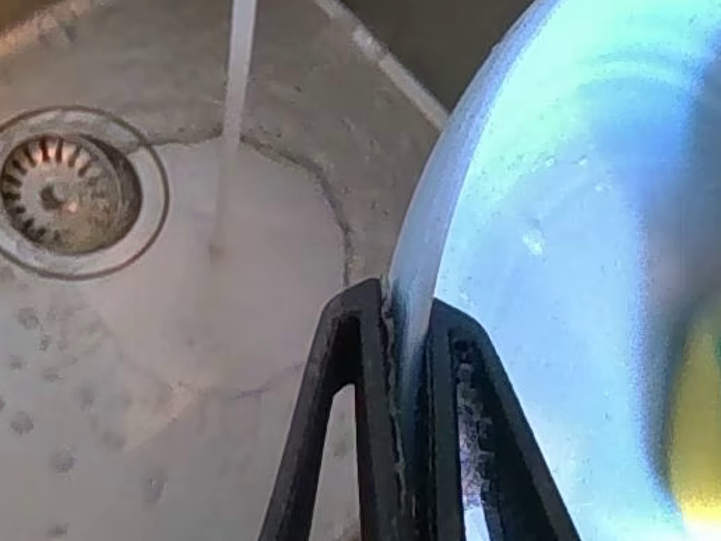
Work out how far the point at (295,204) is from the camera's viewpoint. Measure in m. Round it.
0.59 meters.
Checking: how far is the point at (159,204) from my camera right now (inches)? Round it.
22 inches.
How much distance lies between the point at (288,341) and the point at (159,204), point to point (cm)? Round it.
12 centimeters.
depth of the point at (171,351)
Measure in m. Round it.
0.52 meters.
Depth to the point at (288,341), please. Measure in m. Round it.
0.55 meters.
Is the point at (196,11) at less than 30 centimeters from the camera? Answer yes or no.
No.
